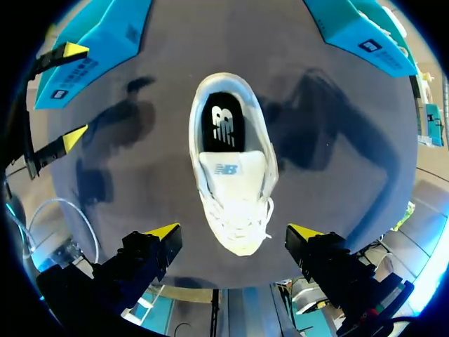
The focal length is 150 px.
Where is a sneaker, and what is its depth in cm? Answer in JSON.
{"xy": [231, 182], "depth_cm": 15.2}
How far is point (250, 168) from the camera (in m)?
0.145
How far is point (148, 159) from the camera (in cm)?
24.4
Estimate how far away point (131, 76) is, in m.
0.196
